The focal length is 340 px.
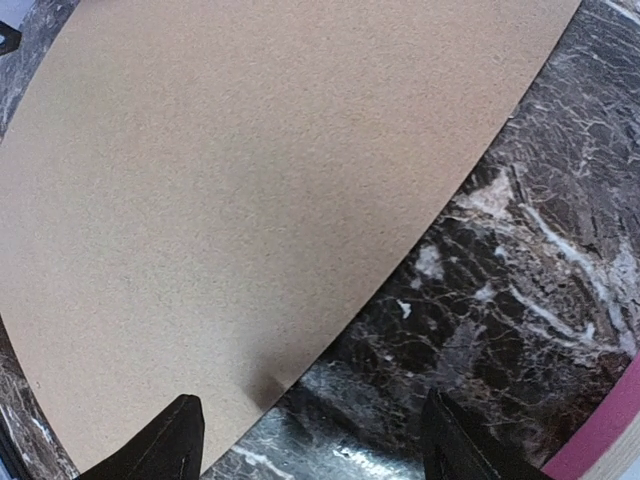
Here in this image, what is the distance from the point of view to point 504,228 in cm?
9.3

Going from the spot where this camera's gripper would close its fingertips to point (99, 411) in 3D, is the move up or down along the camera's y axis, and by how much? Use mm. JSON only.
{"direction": "down", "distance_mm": 36}

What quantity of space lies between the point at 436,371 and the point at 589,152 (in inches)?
3.43

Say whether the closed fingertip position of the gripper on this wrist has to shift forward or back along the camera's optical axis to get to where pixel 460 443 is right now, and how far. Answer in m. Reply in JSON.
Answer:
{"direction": "back", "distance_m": 0.028}

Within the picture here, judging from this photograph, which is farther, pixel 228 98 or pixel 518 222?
pixel 228 98

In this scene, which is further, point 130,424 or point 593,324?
point 130,424

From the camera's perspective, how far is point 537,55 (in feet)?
0.285

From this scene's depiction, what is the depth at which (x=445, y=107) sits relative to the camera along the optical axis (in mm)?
97

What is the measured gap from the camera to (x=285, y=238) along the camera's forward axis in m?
0.111

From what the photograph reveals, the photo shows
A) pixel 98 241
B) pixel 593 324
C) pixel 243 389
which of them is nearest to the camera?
pixel 593 324

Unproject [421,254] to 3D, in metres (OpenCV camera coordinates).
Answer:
(0.034, 0.004, 0.100)

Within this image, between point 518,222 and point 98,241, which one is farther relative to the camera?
point 98,241

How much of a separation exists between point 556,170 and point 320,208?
7.8cm

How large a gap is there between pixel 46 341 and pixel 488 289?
8.92 inches

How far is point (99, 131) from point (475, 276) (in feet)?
0.604

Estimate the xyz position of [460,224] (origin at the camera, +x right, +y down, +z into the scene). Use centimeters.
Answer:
(4.5, -0.5, 9.7)

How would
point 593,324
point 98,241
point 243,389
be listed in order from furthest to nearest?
point 98,241 → point 243,389 → point 593,324

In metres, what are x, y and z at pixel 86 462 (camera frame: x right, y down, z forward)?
(-0.131, 0.130, 0.141)

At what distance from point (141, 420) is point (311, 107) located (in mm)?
149

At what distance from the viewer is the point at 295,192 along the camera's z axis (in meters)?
0.111

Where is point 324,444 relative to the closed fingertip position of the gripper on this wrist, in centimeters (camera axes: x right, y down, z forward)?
(0.4, 1.9, 1.2)

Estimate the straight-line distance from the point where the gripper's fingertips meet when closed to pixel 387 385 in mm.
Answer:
26

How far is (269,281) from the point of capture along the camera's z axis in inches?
4.40

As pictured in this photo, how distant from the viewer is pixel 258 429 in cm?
11.4

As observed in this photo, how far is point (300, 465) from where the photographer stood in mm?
107

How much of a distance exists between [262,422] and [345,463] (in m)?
0.034

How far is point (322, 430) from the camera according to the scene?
0.348 ft
